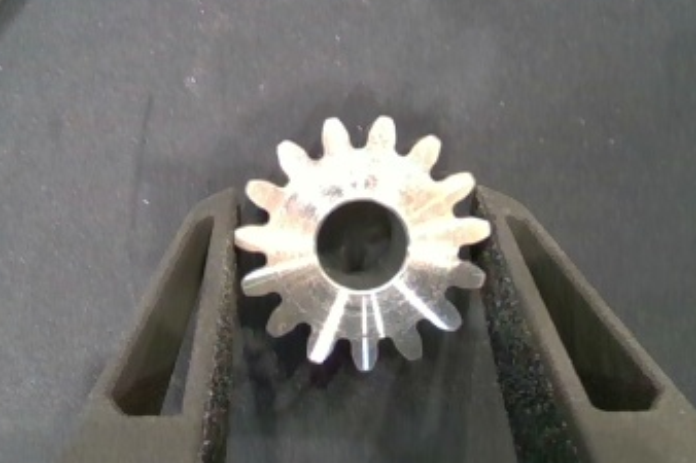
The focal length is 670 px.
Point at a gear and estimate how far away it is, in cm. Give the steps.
Position in the image: (357, 278)
Edge pixels: (348, 340), (376, 122)
Apparent size = sqrt((376 - 348)^2 + (340 - 122)^2) = 220 px
True size ≈ 3.7 cm
Depth = focal length * true size / apparent size = 670 * 3.7 / 220 = 11.3 cm
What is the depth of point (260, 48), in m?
0.131
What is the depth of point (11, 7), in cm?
13.2
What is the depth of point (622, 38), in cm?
12.8
